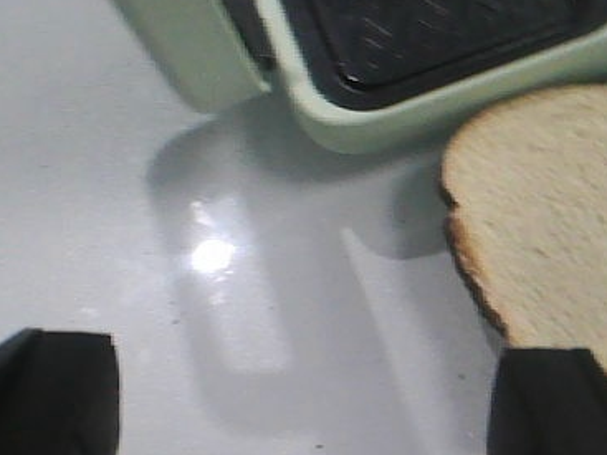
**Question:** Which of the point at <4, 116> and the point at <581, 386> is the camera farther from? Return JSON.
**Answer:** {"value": "point at <4, 116>"}

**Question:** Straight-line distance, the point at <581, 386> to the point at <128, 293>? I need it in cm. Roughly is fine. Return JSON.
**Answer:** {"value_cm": 30}

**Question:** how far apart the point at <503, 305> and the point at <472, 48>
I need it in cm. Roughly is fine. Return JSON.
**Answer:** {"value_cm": 11}

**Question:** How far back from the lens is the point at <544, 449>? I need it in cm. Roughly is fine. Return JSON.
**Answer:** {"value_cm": 9}

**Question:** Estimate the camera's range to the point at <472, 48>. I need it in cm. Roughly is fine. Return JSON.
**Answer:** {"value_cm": 34}

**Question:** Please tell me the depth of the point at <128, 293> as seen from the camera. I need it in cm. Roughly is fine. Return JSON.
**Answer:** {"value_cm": 37}

